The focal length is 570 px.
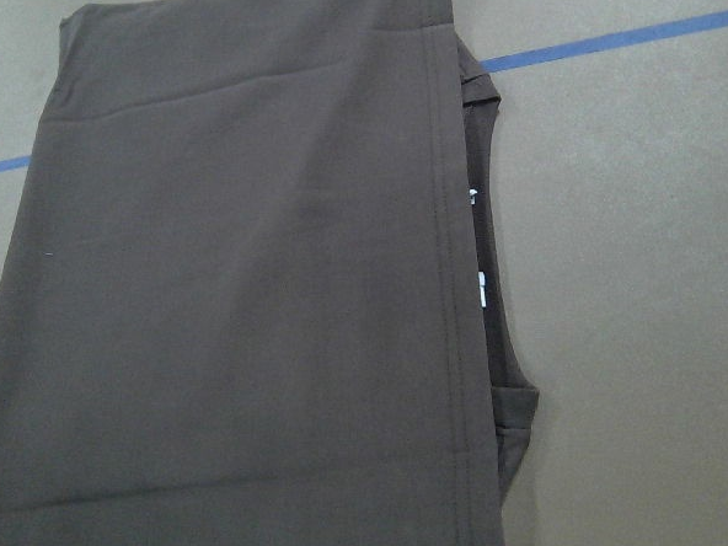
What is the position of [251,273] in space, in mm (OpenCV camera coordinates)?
(-68, 0, 341)

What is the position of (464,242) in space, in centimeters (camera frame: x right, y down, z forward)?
(5.4, -1.6, 30.5)

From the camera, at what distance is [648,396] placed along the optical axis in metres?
0.26

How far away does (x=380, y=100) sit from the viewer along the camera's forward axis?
1.172ft

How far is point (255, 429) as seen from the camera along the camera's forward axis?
0.30 metres

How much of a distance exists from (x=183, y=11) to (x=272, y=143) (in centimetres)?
16.7

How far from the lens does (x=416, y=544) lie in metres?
0.26

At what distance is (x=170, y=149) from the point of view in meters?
0.40

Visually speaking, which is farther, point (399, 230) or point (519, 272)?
point (399, 230)

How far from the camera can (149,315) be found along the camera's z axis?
1.162 feet

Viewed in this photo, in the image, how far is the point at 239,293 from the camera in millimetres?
339

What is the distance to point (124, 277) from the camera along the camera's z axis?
37.1cm

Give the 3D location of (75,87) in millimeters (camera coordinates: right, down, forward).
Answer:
(-234, -150, 459)

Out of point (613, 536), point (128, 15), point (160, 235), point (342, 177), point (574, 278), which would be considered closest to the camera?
point (613, 536)

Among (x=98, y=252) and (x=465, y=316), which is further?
(x=98, y=252)

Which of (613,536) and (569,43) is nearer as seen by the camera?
(613,536)

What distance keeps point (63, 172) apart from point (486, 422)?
355mm

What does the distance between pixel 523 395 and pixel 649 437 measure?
55mm

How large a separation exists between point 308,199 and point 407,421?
146 mm

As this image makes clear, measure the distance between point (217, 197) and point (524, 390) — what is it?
22.6 centimetres

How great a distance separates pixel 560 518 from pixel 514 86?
231 mm

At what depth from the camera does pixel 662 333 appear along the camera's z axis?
261 mm

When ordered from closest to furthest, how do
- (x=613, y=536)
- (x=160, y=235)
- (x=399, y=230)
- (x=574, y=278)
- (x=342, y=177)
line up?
(x=613, y=536) → (x=574, y=278) → (x=399, y=230) → (x=342, y=177) → (x=160, y=235)
